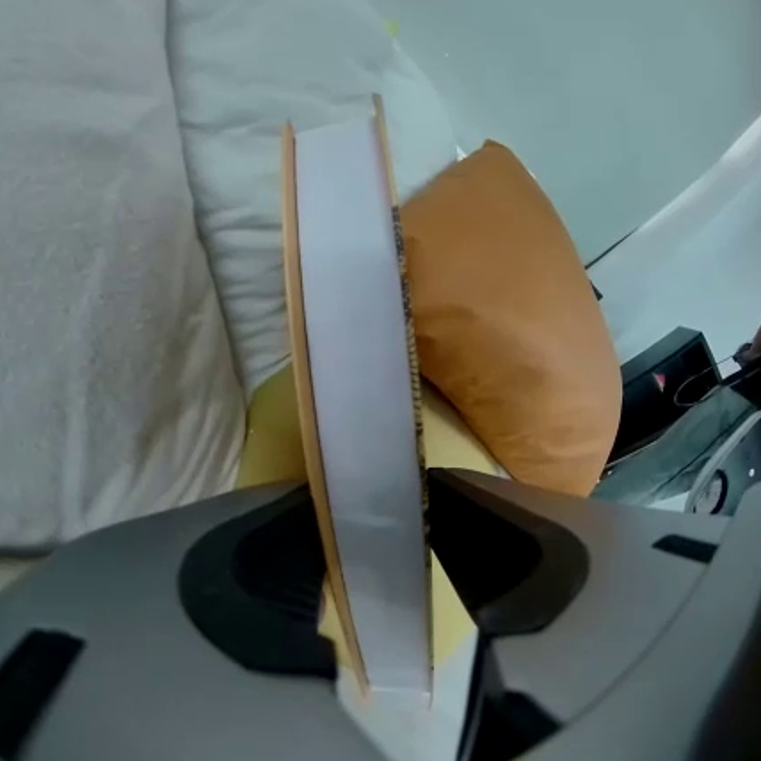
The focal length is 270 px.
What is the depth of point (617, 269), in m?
1.23
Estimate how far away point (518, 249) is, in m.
0.26
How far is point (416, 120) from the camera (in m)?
0.26
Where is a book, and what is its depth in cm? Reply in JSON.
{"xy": [358, 411], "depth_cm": 7.7}
